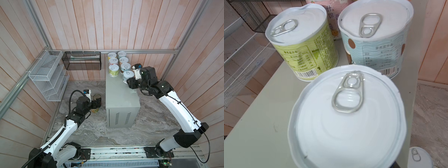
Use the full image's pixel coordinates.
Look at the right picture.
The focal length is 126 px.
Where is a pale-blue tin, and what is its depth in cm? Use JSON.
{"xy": [374, 34], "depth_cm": 11.6}
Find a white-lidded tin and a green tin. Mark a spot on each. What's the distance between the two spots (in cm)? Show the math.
White-lidded tin: at (346, 127), depth ≈ 7.4 cm
Green tin: at (304, 41), depth ≈ 13.3 cm
Difference in the image plane ≈ 8.4 cm
Depth difference = 13.3 - 7.4 = 5.9 cm
Distance = √(difference in the image plane² + depth difference²) = √(8.4² + 5.9²) = 10.3 cm
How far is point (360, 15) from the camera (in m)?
0.133
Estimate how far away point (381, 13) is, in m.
0.128
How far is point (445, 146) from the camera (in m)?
0.415
